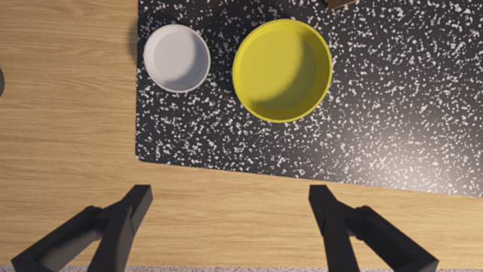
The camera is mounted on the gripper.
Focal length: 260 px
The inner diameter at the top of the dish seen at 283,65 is 0.136 meters.
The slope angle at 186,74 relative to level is 0 degrees.
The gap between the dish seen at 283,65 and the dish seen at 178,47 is 0.034 meters.
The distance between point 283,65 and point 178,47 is 0.160 meters.
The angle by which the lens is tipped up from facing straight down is 19 degrees.
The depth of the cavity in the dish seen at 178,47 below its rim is 0.018 meters.
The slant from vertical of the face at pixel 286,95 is 90 degrees.
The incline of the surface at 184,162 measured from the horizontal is 1 degree.
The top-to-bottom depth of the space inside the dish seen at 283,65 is 0.034 meters.
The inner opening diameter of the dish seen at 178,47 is 0.090 meters.
